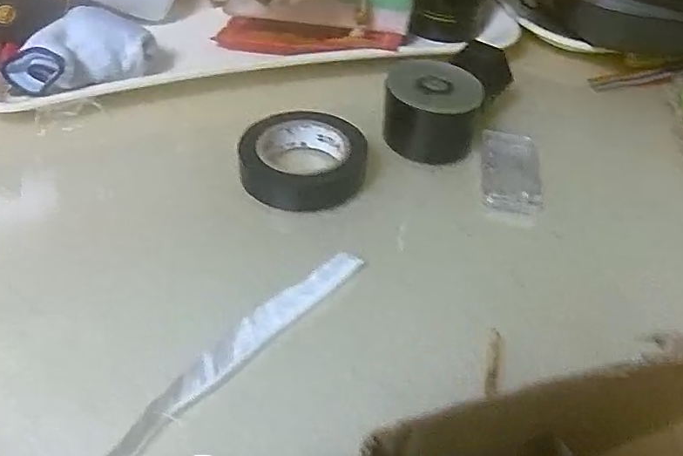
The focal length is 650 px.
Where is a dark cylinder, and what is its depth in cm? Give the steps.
Position in the image: (431, 110)
Edge pixels: (384, 111), (479, 116)
Span in the image = sqrt((479 - 384)^2 + (116 - 111)^2) = 95 px
True span ≈ 5.5 cm
Distance = focal length * true span / span in the image = 650 * 5.5 / 95 = 37.6 cm
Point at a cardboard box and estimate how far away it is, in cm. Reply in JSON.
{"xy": [557, 416], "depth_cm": 20.8}
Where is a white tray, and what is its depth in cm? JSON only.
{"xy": [199, 50], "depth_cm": 44.4}
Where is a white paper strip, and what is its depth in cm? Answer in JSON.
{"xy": [244, 337], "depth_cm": 28.8}
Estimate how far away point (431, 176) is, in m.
0.37
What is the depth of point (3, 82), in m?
0.40
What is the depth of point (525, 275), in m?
0.33
